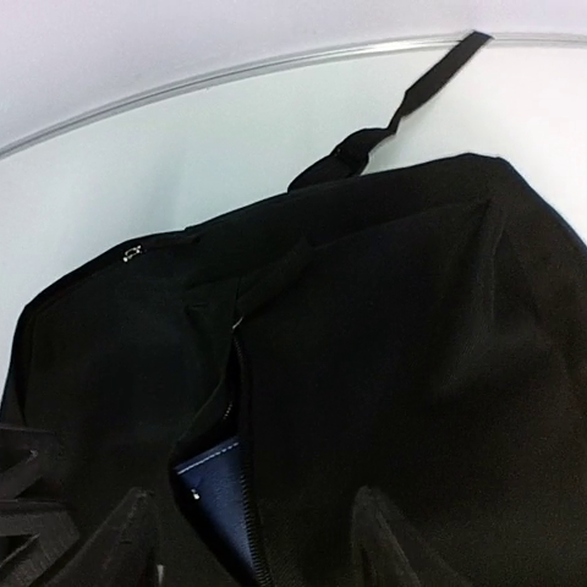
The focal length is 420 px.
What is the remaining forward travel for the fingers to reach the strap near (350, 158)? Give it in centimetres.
29.1 cm.

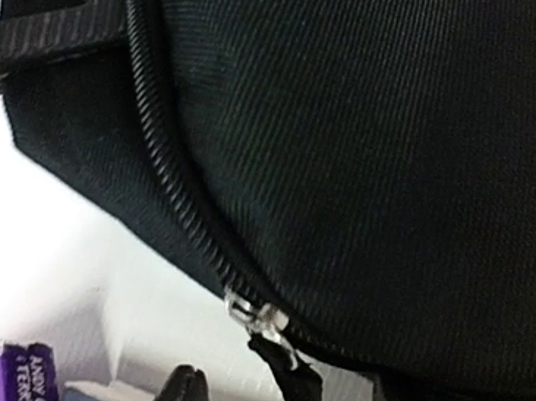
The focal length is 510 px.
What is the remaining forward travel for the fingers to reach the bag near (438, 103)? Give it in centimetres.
3.9 cm.

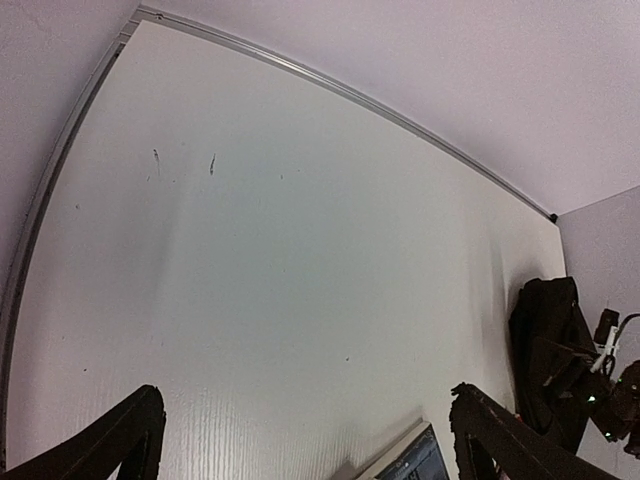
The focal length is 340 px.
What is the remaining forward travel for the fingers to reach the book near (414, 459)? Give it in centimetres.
13.1 cm.

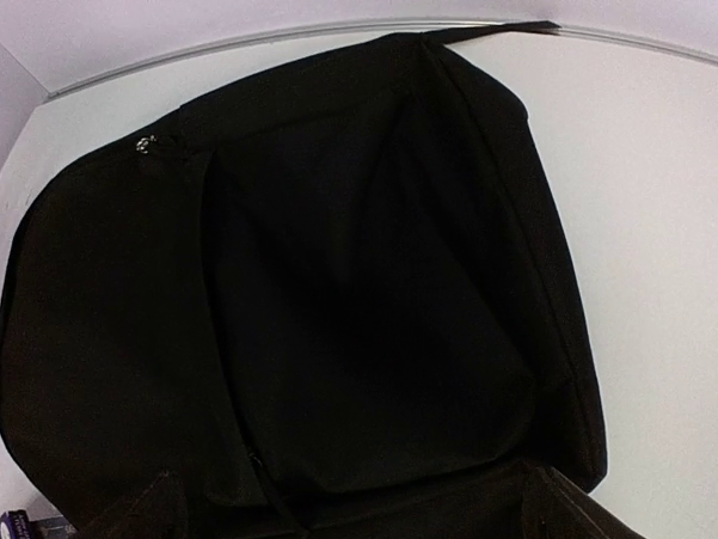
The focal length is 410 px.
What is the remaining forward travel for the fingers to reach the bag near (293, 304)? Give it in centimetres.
13.7 cm.

